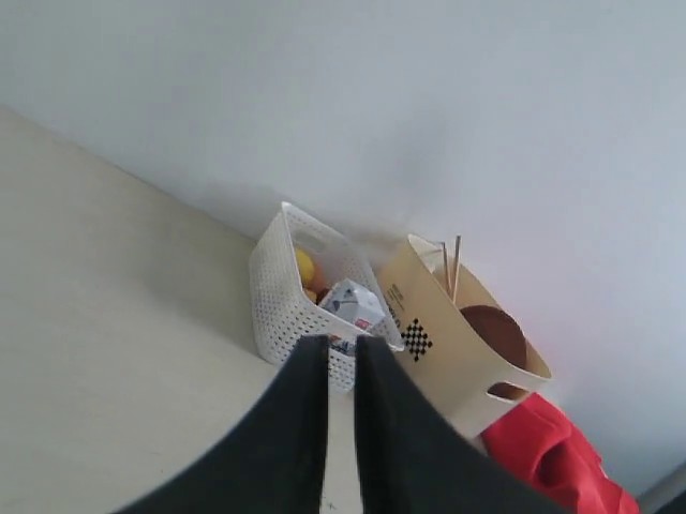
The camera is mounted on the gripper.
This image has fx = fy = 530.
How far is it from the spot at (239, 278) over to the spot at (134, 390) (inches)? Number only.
9.8
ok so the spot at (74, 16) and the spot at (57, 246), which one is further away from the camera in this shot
spot at (74, 16)
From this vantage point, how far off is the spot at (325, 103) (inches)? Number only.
26.3
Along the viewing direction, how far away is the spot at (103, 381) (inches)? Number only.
15.8
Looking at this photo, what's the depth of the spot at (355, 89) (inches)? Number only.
26.1
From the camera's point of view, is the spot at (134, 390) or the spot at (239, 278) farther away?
spot at (239, 278)
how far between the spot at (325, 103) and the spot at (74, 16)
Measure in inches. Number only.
11.4
